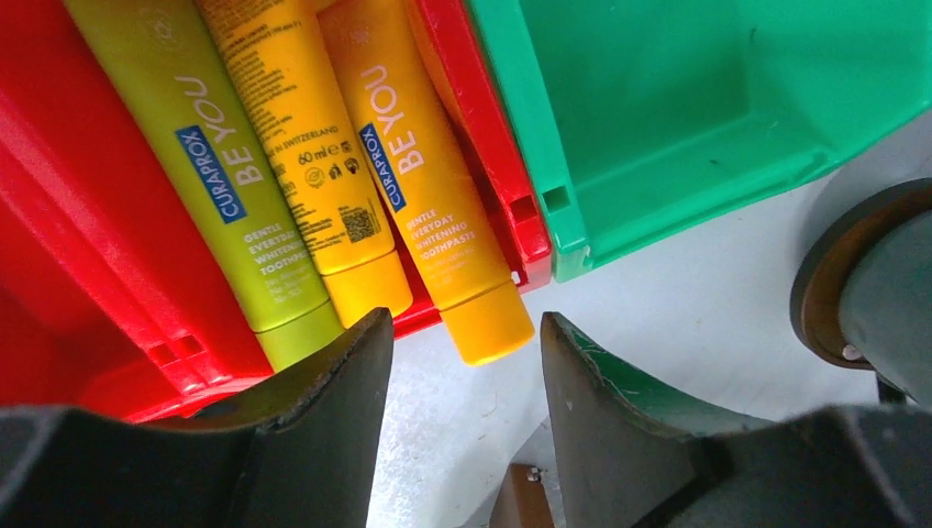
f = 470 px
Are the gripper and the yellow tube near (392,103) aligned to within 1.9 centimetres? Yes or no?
No
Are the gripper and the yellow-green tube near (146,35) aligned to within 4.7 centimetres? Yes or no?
No
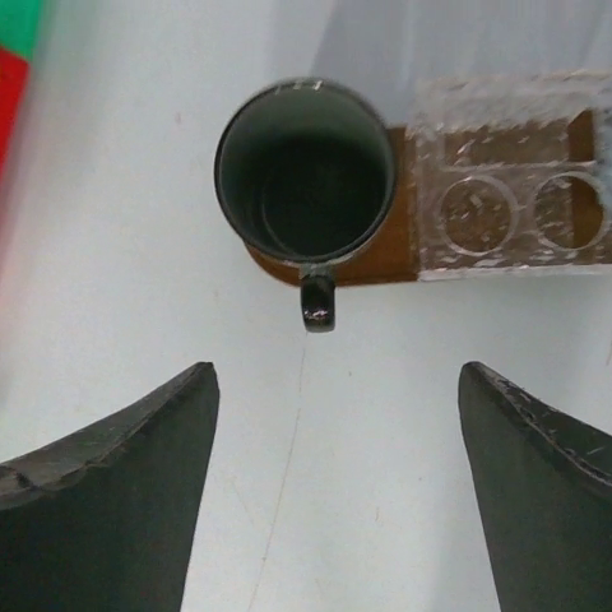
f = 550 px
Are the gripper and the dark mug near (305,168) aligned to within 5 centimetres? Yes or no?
No
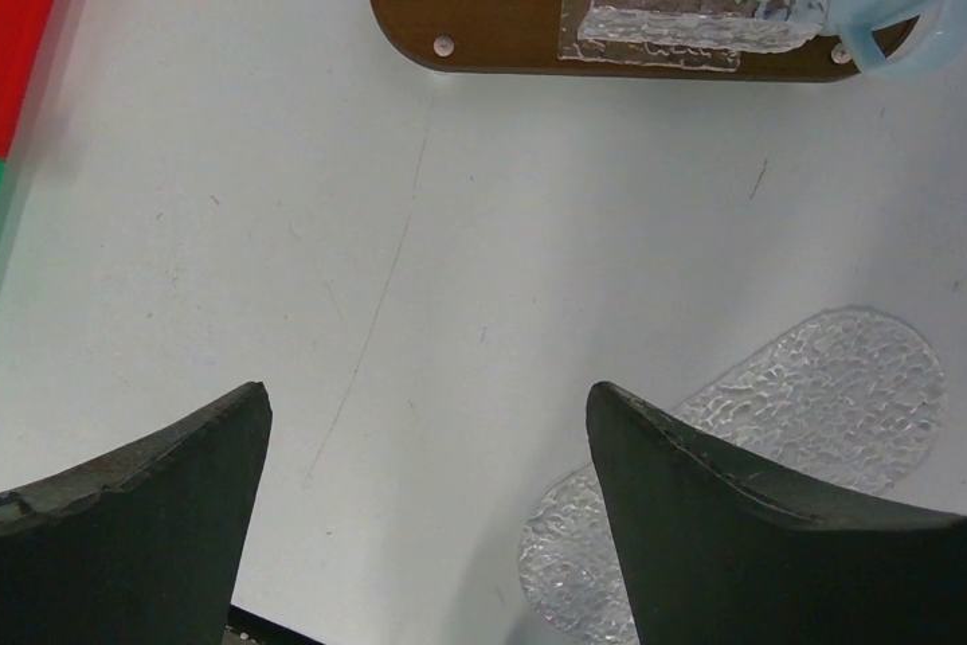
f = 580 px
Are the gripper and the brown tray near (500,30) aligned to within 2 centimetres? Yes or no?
No
